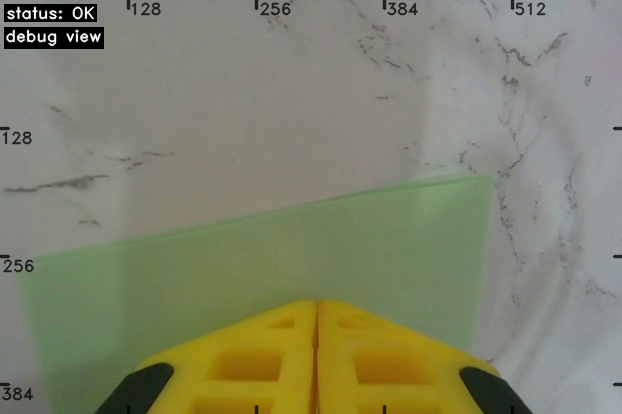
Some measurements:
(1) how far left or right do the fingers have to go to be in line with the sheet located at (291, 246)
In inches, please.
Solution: Left: 0.2 inches
